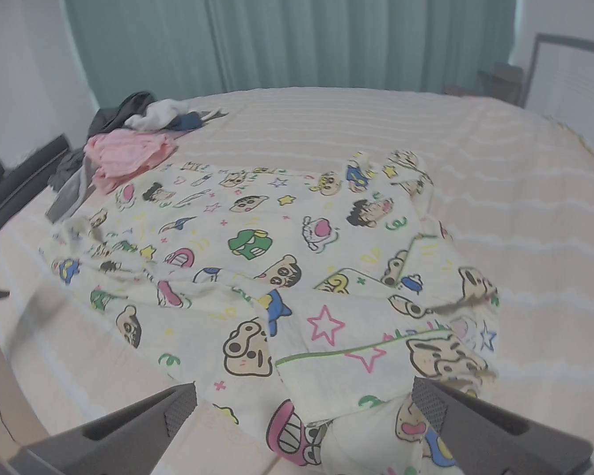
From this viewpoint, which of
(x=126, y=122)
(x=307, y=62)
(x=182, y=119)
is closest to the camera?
(x=126, y=122)

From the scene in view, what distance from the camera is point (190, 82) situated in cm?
145.8

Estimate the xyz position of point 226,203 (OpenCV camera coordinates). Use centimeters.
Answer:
(-10.0, -5.1, 32.4)

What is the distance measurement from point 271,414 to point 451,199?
336 millimetres

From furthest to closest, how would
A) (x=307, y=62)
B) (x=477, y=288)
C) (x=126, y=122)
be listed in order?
1. (x=307, y=62)
2. (x=126, y=122)
3. (x=477, y=288)

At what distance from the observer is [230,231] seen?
0.276 metres

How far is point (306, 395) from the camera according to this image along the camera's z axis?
0.112m

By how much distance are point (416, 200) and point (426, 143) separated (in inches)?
10.84

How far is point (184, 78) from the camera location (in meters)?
1.439

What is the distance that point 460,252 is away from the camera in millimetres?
224

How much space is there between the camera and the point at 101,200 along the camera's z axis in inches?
16.68

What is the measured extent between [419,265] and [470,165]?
0.297 m

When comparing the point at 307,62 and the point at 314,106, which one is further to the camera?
the point at 307,62

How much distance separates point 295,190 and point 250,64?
147.3 centimetres

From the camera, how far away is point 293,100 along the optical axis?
0.843 m

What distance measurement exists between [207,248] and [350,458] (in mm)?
241

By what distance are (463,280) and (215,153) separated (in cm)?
50.3

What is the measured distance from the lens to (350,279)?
0.182 metres

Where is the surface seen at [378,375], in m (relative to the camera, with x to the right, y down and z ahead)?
(0.048, 0.080, 0.115)

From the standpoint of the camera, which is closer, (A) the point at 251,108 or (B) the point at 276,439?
(B) the point at 276,439

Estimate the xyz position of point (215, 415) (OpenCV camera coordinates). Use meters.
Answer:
(-0.060, 0.127, 0.130)

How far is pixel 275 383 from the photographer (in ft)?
0.433

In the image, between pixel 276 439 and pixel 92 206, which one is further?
pixel 92 206
